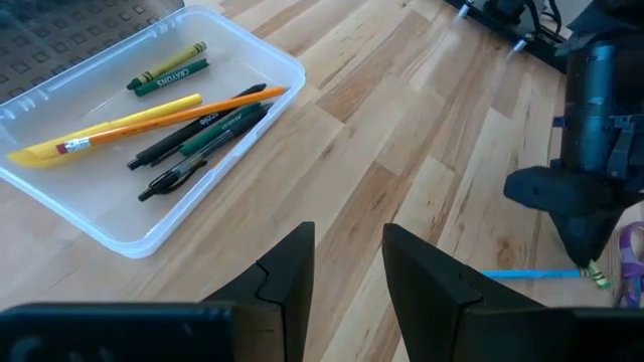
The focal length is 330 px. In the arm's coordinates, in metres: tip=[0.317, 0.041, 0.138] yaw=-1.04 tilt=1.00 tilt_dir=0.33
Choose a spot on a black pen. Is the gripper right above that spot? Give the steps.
Black pen: at (175, 176)
Going straight down, the gripper lands at: (278, 329)
Error right in the picture ~ -0.091 m
Error up in the picture ~ 0.102 m
Picture right, in the arm's axes = (cos(yaw), sin(yaw)) = (cos(-1.04), sin(-1.04)) = (0.506, -0.862)
Picture up, in the arm's axes = (-sin(yaw), cos(yaw)) = (0.862, 0.506)
Move = error right * picture right + error up * picture up = -0.091 * (0.506, -0.862) + 0.102 * (0.862, 0.506) = (0.042, 0.130) m
Target = tip + move = (0.317, 0.041) + (0.042, 0.130) = (0.359, 0.171) m
Distance to move = sqrt(0.042**2 + 0.130**2) = 0.137 m
Lined up (within 0.02 m)? 0.137 >= 0.02, so no
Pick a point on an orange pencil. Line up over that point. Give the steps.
Orange pencil: at (76, 145)
Going straight down, the gripper lands at: (278, 329)
Error right in the picture ~ -0.160 m
Error up in the picture ~ 0.109 m
Picture right, in the arm's axes = (cos(yaw), sin(yaw)) = (cos(-1.04), sin(-1.04)) = (0.506, -0.862)
Picture up, in the arm's axes = (-sin(yaw), cos(yaw)) = (0.862, 0.506)
Move = error right * picture right + error up * picture up = -0.160 * (0.506, -0.862) + 0.109 * (0.862, 0.506) = (0.013, 0.193) m
Target = tip + move = (0.317, 0.041) + (0.013, 0.193) = (0.330, 0.234) m
Distance to move = sqrt(0.013**2 + 0.193**2) = 0.193 m
Lined up before moving (within 0.02 m)? 0.193 >= 0.02, so no
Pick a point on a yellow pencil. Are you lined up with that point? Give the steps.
Yellow pencil: at (38, 156)
Going straight down, the gripper lands at: (278, 329)
Error right in the picture ~ -0.180 m
Error up in the picture ~ 0.099 m
Picture right, in the arm's axes = (cos(yaw), sin(yaw)) = (cos(-1.04), sin(-1.04)) = (0.506, -0.862)
Picture up, in the arm's axes = (-sin(yaw), cos(yaw)) = (0.862, 0.506)
Move = error right * picture right + error up * picture up = -0.180 * (0.506, -0.862) + 0.099 * (0.862, 0.506) = (-0.006, 0.205) m
Target = tip + move = (0.317, 0.041) + (-0.006, 0.205) = (0.311, 0.246) m
Distance to move = sqrt((-0.006)**2 + 0.205**2) = 0.205 m
Lined up (within 0.02 m)? 0.205 >= 0.02, so no
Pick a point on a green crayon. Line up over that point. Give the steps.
Green crayon: at (162, 68)
Going straight down, the gripper lands at: (278, 329)
Error right in the picture ~ -0.130 m
Error up in the picture ~ 0.212 m
Picture right, in the arm's axes = (cos(yaw), sin(yaw)) = (cos(-1.04), sin(-1.04)) = (0.506, -0.862)
Picture up, in the arm's axes = (-sin(yaw), cos(yaw)) = (0.862, 0.506)
Move = error right * picture right + error up * picture up = -0.130 * (0.506, -0.862) + 0.212 * (0.862, 0.506) = (0.117, 0.219) m
Target = tip + move = (0.317, 0.041) + (0.117, 0.219) = (0.434, 0.260) m
Distance to move = sqrt(0.117**2 + 0.219**2) = 0.248 m
Lined up before moving (within 0.02 m)? 0.248 >= 0.02, so no
